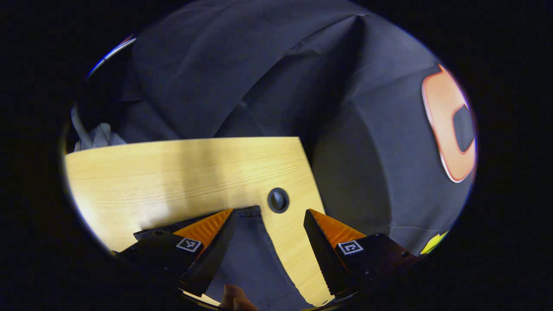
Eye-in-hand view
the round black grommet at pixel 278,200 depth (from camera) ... 9.6 in
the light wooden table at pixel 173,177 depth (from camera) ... 5.7 in
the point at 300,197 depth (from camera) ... 11.2 in
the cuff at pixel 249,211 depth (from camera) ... 7.5 in
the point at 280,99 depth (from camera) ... 12.8 in
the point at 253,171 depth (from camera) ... 9.3 in
